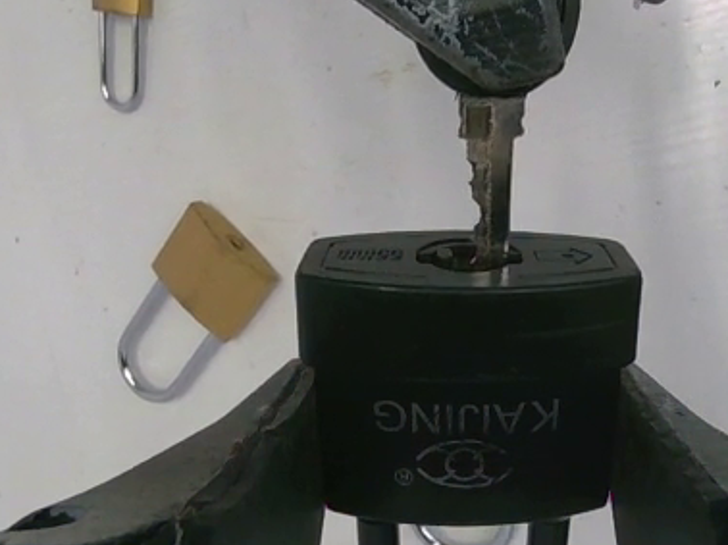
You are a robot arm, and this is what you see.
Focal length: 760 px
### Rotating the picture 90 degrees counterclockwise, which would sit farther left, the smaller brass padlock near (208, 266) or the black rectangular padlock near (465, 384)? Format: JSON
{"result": "the smaller brass padlock"}

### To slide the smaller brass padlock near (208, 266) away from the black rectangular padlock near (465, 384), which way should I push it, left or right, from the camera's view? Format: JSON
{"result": "left"}

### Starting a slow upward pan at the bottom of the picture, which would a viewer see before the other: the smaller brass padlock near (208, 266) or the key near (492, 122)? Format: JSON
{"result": "the smaller brass padlock"}

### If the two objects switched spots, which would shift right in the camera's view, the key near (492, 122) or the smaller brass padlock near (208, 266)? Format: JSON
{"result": "the smaller brass padlock"}

